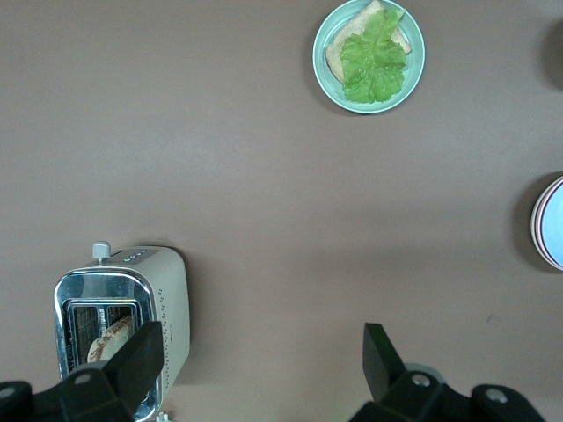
> Is the spot at pixel (7,218) nearer to the camera than the toaster at (169,303), or the other way round?
A) the toaster at (169,303)
B) the spot at pixel (7,218)
A)
> Is the spot at pixel (120,299) nearer to the camera than the spot at pixel (309,13), or the other way round?
A) the spot at pixel (309,13)
B) the spot at pixel (120,299)
B)
> Is the lettuce plate at (368,57) nearer to the camera than the spot at pixel (395,309), or the other way round?
A) the lettuce plate at (368,57)
B) the spot at pixel (395,309)
A)
